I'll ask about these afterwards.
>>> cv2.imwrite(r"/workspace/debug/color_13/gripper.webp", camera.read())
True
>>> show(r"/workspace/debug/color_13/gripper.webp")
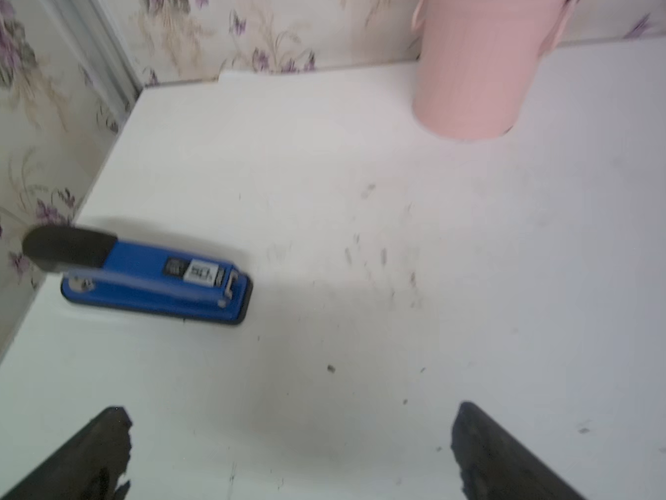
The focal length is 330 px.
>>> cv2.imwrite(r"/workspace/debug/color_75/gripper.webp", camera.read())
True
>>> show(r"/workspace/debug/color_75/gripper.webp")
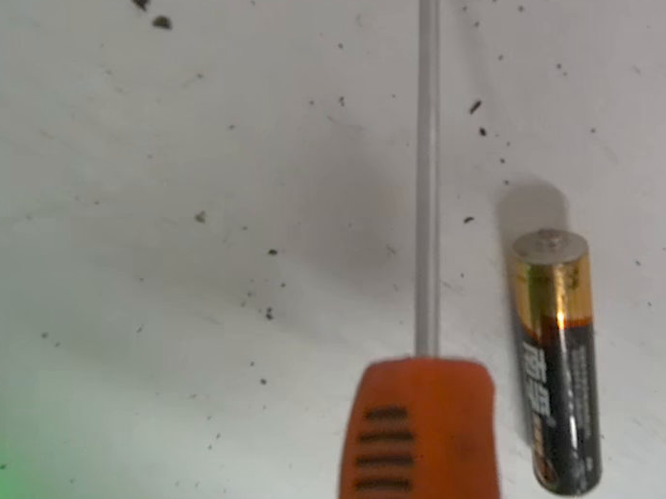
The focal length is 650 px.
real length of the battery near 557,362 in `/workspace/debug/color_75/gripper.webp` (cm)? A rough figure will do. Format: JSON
{"answer_cm": 5}
